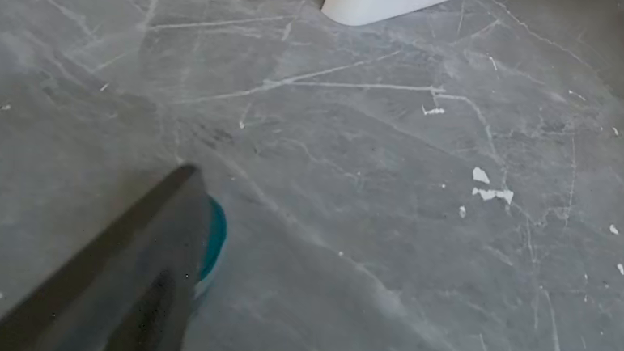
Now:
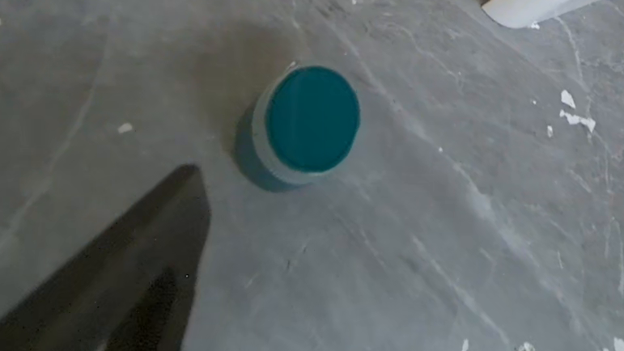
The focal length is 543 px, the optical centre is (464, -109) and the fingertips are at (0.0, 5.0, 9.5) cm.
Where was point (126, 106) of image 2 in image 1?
out of view
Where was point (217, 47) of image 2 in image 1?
[94, 198]
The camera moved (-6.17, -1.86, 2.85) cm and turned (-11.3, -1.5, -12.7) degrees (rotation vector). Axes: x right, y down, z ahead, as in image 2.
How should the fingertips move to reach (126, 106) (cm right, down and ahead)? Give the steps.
Match in image 1: out of view, so can't triangulate
Estimated depth ≈ 17.5 cm
Right of the camera ≈ -10.9 cm
Down from the camera ≈ 6.5 cm
From the fingertips = (right, down, depth) − fingertips = (-10.9, 6.5, 17.5) − (0.0, 5.0, 9.5) = (-10.9, 1.5, 8.0) cm
Would closing now pinch that exact spot? no
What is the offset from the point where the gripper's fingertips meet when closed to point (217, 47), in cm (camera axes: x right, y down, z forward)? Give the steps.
Match in image 1: (94, 198)
Lens distortion: small
With the camera's turn undone = (94, 198) rotated by (11.3, 1.5, 12.7) degrees = (97, -10)
Parallax in x = 97 − 217 = -120 px
Pixels from centre = 97 − 464 = -367 px
Depth = (focal length × move right − pixels from centre × move ahead) ÷ parallax = (543 × (-6.17) − (-367) × 2.85) ÷ (-120) = (-3350.31 − (-1045.95)) ÷ (-120) = -2304.36 ÷ (-120) = 19.2 cm
Right of the camera ≈ -8.8 cm
Down from the camera ≈ 5.2 cm
From the fingertips = (right, down, depth) − fingertips = (-8.8, 5.2, 19.2) − (0.0, 5.0, 9.5) = (-8.8, 0.2, 9.7) cm
Would closing now pinch that exact spot? no
